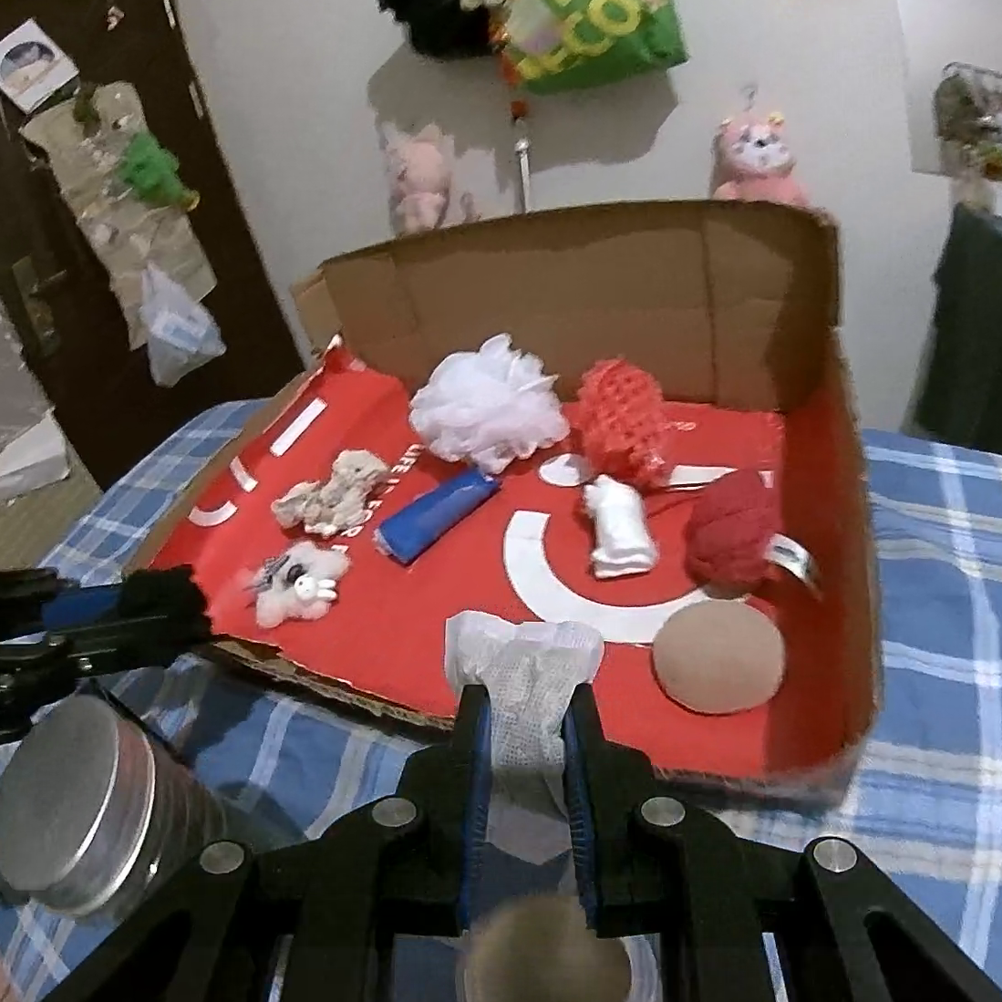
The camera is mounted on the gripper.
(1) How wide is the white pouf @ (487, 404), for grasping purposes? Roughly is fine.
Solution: About 9 centimetres.
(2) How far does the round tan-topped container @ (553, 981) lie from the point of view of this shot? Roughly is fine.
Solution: Roughly 9 centimetres from the viewpoint.
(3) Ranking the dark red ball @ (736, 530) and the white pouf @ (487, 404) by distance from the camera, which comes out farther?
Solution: The white pouf is more distant.
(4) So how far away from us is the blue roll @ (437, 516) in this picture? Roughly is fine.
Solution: The depth is 30 centimetres.
